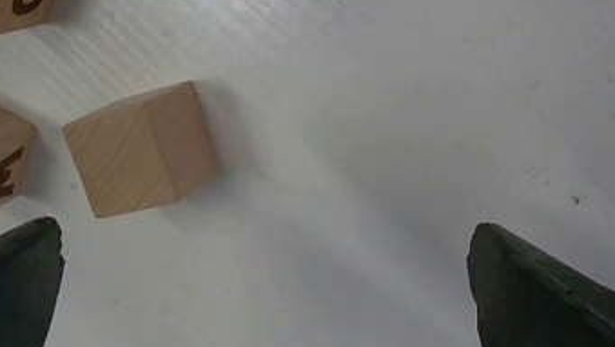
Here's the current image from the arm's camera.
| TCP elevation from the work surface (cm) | 7 |
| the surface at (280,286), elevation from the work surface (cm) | 0 |
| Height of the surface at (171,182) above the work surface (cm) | 3 |
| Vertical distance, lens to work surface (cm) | 20 |
